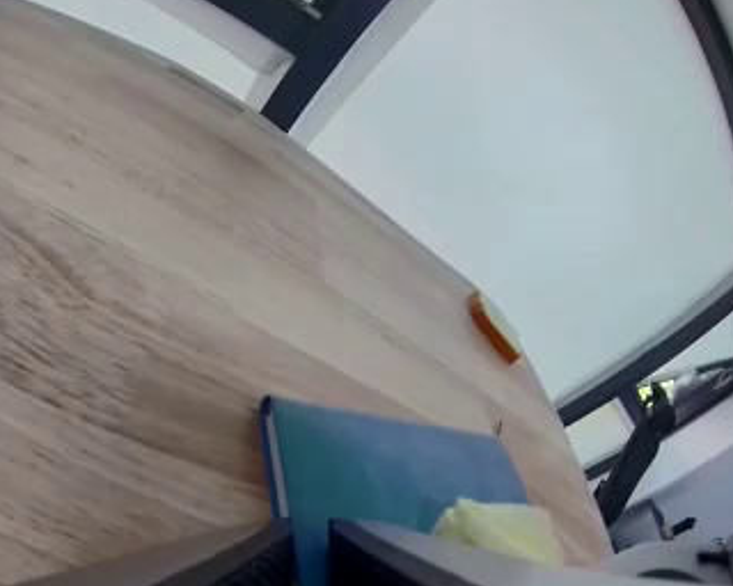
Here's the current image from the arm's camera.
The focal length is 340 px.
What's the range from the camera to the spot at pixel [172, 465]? 0.085 m.
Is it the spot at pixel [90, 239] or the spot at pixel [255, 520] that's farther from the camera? The spot at pixel [90, 239].
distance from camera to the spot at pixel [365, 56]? 0.756 m.
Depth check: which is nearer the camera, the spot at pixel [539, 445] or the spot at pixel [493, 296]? The spot at pixel [539, 445].
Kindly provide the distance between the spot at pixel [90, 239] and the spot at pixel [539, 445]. 0.435 m.
